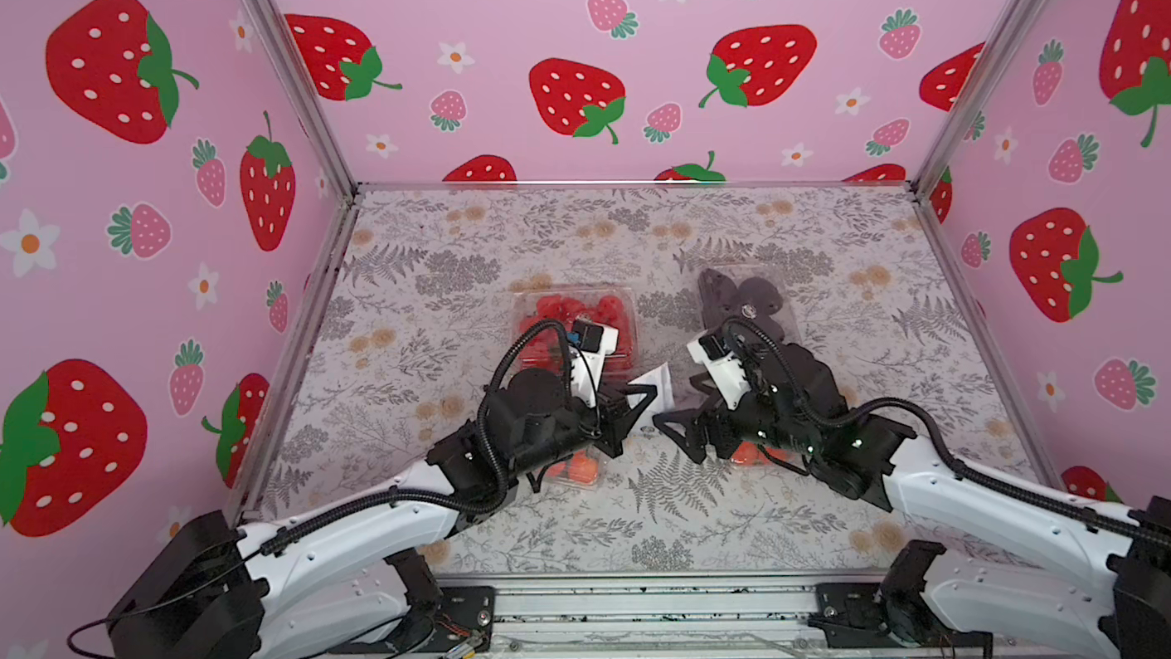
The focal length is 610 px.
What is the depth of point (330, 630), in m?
0.55
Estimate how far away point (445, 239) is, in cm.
115.7
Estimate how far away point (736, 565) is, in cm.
79.9
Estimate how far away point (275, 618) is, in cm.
44.7
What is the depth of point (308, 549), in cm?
46.8
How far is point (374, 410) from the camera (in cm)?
93.8
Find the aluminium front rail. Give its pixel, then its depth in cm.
(562, 638), 74.6 cm
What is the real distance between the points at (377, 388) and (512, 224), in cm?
38.8
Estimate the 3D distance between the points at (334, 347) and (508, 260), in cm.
32.8
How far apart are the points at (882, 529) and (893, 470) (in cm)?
33.6
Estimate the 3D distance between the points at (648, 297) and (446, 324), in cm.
35.3
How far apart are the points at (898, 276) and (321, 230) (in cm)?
111.3
